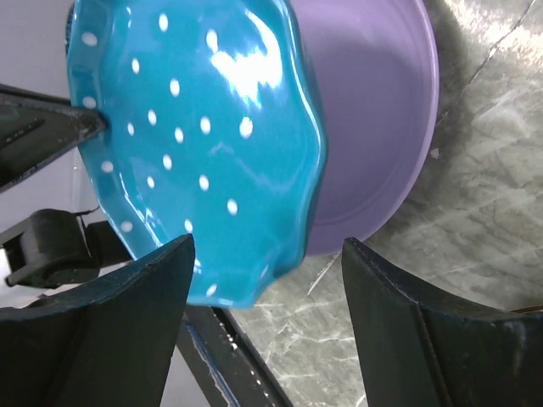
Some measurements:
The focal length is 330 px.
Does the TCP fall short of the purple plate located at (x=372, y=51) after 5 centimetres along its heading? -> yes
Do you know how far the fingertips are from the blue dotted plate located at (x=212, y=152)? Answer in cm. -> 6.0 centimetres
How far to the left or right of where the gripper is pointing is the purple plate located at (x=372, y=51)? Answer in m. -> right: 0.061 metres
